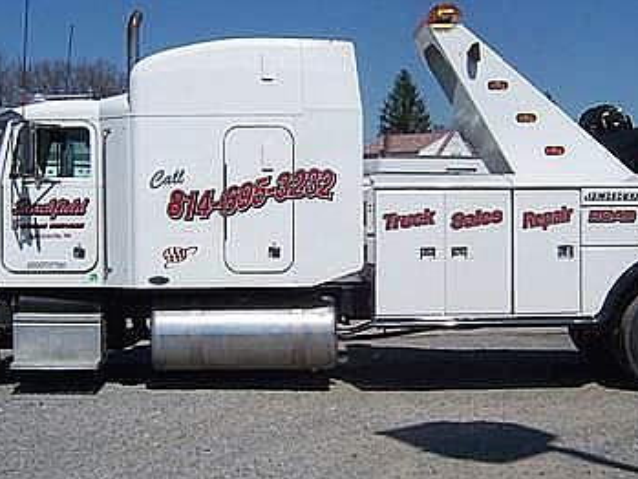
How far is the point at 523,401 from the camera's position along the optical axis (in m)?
11.4

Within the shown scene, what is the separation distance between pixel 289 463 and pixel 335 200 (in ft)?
11.7

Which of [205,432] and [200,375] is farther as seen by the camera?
[200,375]

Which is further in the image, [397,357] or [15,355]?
[397,357]

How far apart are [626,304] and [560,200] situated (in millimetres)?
1186

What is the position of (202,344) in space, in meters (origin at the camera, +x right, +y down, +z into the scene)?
(-1.09, 0.98, 11.68)

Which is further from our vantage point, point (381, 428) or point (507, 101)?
point (507, 101)

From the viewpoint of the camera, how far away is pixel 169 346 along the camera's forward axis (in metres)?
11.7

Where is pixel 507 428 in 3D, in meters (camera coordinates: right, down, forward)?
(1.51, 1.51, 10.02)

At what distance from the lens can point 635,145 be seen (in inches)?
500

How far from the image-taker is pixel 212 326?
11.7m

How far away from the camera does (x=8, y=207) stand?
11882 millimetres

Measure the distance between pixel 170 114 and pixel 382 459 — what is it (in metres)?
4.32

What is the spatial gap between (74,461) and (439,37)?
18.9ft

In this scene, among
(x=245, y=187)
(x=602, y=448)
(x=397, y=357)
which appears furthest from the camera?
(x=397, y=357)

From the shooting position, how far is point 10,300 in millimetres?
11997

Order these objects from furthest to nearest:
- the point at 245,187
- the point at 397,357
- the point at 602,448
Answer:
the point at 397,357
the point at 245,187
the point at 602,448

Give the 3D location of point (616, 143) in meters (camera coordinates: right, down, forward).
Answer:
(3.04, -0.98, 12.75)

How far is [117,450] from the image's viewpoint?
30.0 ft

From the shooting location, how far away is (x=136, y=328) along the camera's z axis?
1261 centimetres

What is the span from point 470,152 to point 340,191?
254cm

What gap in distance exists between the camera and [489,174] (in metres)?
12.5

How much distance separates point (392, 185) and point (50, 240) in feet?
10.7
